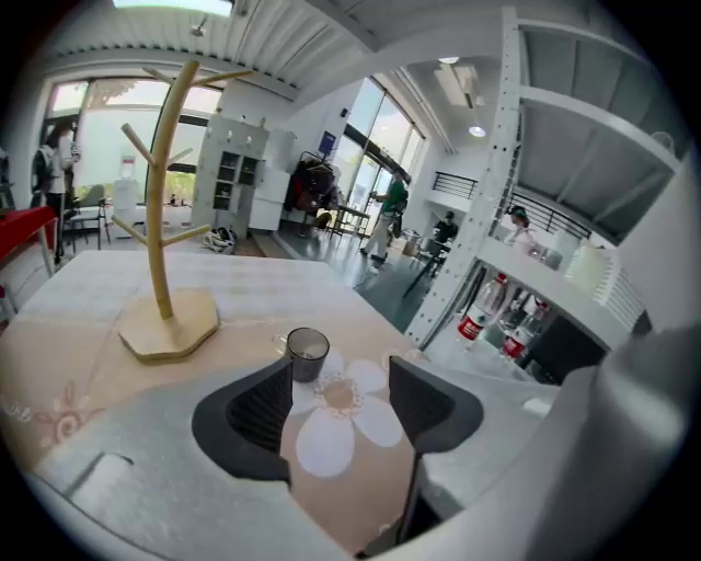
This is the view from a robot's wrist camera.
The depth of the point at (328, 230) is 151.4 inches.
In this image, the depth of the point at (323, 426) is roughly 6.0 inches.
The point at (296, 203) has a depth from the camera of 113.1 inches.
The point at (296, 203) and the point at (328, 230) are 44.2 inches apart.
In this image, the depth of the point at (333, 391) is roughly 7.9 inches.
The additional distance from the camera to the point at (260, 189), beyond the point at (364, 413), is 83.2 inches.
